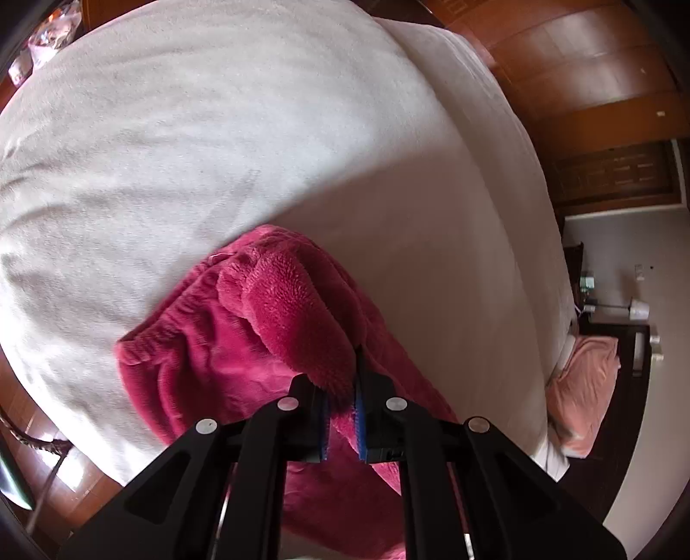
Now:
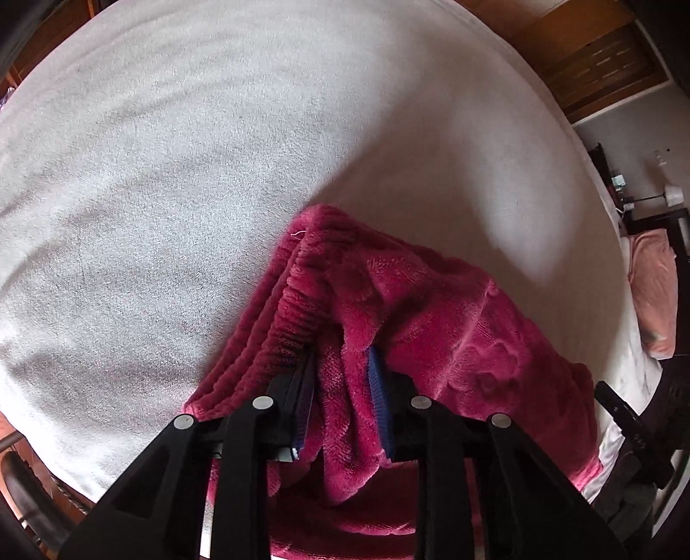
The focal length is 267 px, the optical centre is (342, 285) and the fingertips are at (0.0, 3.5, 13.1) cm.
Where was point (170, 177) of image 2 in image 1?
[149, 198]
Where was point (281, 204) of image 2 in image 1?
[207, 238]
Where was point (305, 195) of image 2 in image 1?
[222, 237]
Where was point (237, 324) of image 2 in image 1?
[160, 302]
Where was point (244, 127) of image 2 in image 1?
[201, 180]
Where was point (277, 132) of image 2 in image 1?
[219, 190]
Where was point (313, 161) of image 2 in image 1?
[234, 216]
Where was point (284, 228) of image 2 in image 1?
[203, 254]
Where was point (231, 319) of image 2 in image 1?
[158, 297]
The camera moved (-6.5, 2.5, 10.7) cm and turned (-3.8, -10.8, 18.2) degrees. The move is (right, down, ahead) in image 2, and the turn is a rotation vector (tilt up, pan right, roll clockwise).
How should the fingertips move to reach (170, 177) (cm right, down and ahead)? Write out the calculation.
Same point in image 1: (149, 198)
Lens distortion: too large to triangulate
Depth ≈ 13.6 cm
Right of the camera ≈ -11.1 cm
Down from the camera ≈ -7.0 cm
Offset = (right, down, depth) - fingertips = (-11.1, -7.0, 13.6) - (0.0, 3.5, 13.1) = (-11.1, -10.5, 0.5) cm
Would the fingertips close on that exact spot? no
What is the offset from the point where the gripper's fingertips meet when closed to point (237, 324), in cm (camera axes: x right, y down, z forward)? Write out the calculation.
Same point in image 1: (160, 302)
Lens distortion: too large to triangulate
Depth ≈ 14.3 cm
Right of the camera ≈ -6.0 cm
Down from the camera ≈ 2.2 cm
Offset = (right, down, depth) - fingertips = (-6.0, 2.2, 14.3) - (0.0, 3.5, 13.1) = (-6.0, -1.3, 1.2) cm
Would the fingertips close on that exact spot? no
